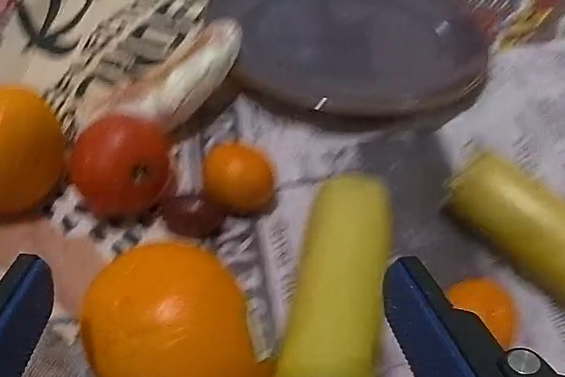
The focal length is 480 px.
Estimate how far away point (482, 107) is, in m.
0.255
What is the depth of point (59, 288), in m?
0.195
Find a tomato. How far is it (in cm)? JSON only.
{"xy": [120, 160], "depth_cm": 20.7}
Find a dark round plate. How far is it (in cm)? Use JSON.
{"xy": [346, 38], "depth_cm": 31.2}
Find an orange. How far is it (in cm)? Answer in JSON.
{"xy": [162, 320], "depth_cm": 12.7}
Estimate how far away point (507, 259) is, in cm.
19.1
